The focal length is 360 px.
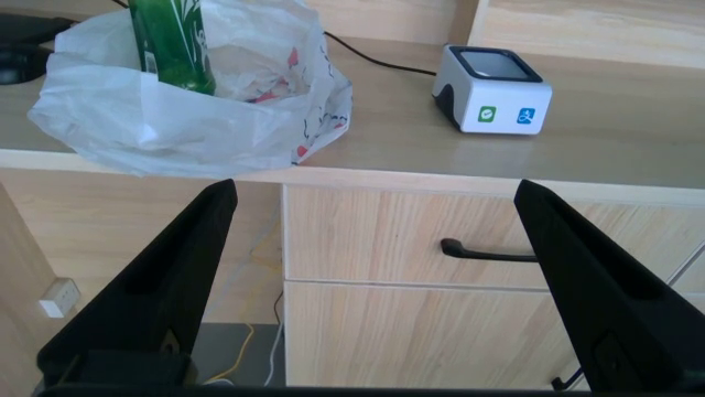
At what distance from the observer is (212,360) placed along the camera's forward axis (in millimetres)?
1072

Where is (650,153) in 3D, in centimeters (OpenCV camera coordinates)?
(32.8, -5.4, 39.0)

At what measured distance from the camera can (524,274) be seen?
40.5cm

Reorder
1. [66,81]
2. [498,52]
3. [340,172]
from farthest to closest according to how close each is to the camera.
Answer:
1. [498,52]
2. [340,172]
3. [66,81]

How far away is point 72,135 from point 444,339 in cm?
44.9

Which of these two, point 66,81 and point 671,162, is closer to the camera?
point 66,81

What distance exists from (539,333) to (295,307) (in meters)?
0.326

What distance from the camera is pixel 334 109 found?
0.315 meters

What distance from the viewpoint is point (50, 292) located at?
1021 millimetres

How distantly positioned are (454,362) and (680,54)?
2.735 feet

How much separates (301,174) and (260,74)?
227 millimetres

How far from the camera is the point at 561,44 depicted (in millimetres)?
738

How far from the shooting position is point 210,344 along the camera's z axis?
1.101m

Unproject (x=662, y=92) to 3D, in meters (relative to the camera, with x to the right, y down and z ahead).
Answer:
(0.531, -0.190, 0.608)

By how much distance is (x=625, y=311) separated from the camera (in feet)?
0.250

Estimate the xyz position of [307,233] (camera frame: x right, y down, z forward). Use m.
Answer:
(-0.046, 0.031, 0.359)

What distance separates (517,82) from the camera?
1.209 ft

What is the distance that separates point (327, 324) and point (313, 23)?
0.352 meters

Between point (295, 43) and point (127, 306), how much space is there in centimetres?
44.0

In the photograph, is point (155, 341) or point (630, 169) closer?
point (155, 341)

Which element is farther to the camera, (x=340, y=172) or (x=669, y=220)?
(x=669, y=220)

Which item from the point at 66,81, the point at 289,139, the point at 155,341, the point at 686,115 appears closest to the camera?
the point at 155,341

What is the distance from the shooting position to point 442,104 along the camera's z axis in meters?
0.428
